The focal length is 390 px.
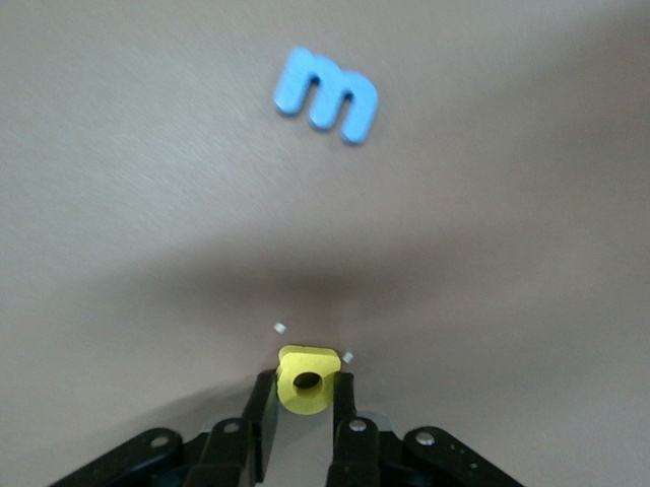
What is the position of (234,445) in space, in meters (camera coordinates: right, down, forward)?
(-0.026, 0.054, 0.107)

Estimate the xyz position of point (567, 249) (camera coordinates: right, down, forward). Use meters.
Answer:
(0.110, 0.001, 0.179)

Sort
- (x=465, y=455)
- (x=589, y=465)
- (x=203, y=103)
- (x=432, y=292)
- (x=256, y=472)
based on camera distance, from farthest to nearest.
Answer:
1. (x=589, y=465)
2. (x=432, y=292)
3. (x=203, y=103)
4. (x=256, y=472)
5. (x=465, y=455)

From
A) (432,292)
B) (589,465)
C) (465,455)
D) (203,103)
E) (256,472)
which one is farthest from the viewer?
(589,465)

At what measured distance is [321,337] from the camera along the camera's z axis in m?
0.163

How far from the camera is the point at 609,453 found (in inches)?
7.55

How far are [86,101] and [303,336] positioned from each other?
0.392ft

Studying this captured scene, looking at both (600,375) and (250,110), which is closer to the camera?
(250,110)

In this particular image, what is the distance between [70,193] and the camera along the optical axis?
0.468ft

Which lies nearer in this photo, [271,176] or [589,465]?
[271,176]

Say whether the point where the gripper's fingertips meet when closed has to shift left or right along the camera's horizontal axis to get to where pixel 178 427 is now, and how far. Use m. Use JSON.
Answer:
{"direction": "left", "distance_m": 0.049}

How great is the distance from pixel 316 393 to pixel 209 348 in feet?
0.150

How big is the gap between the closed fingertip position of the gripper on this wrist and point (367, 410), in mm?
28

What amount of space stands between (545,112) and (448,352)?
114 mm

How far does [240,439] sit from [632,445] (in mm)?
199

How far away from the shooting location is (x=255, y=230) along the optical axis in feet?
0.508

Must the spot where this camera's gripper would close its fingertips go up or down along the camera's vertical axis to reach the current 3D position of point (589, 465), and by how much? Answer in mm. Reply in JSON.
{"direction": "down", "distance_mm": 44}

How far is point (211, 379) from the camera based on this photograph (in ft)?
0.513

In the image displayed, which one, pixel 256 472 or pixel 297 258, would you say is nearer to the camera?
pixel 256 472

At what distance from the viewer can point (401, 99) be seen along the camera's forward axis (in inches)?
6.32

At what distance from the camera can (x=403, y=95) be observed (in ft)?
0.527

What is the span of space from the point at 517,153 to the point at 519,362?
3.72 inches

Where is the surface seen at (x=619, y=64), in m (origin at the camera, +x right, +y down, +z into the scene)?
(0.131, -0.083, 0.176)

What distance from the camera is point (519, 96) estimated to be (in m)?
0.169

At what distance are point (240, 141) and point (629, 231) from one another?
0.182m

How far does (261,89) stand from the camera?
0.151 metres

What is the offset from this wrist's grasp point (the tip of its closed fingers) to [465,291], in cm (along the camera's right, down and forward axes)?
(7.1, -4.3, 0.8)
